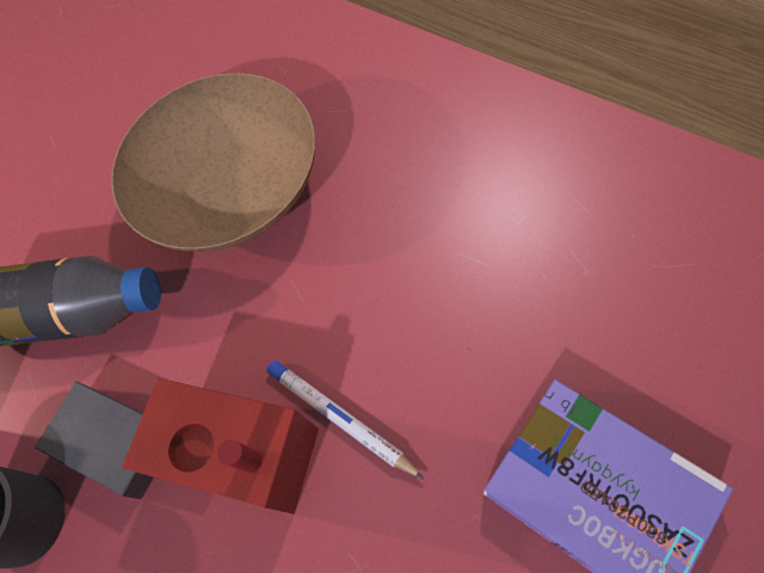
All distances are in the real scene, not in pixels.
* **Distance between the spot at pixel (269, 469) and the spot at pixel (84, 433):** 5.6 inches
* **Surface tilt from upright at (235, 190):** 90 degrees
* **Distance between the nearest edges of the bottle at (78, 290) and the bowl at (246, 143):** 0.7 inches
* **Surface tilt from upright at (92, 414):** 90 degrees
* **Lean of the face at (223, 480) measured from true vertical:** 90 degrees
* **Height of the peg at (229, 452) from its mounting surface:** 1.2 inches
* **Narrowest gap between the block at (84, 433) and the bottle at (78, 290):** 1.2 inches
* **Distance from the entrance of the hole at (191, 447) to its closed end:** 0.3 inches
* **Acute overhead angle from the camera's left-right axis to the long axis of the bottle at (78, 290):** 3 degrees
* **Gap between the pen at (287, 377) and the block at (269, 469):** 0.3 inches
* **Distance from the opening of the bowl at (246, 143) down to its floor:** 1.7 inches
